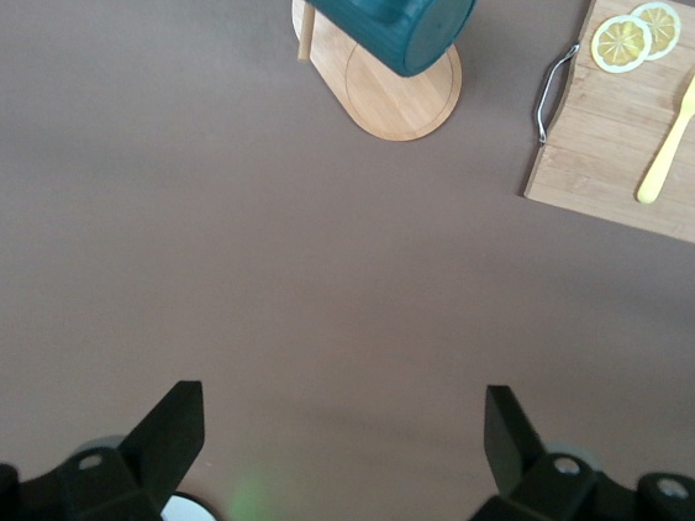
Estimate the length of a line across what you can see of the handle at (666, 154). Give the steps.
Physical size ≈ 10.4 cm
Edges: (643, 202), (686, 115)
Apparent size = √((686 - 643)² + (202 - 115)²) = 97 px
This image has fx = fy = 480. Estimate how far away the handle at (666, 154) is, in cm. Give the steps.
Distance from the camera = focal length × physical size / apparent size = 480 × 10.4 / 97 = 51.5 cm
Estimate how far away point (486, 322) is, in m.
0.616
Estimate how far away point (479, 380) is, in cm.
63.8
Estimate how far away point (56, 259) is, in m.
0.611
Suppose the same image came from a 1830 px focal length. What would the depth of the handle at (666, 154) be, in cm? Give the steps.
Distance from the camera = focal length × physical size / apparent size = 1830 × 10.4 / 97 = 196.2 cm
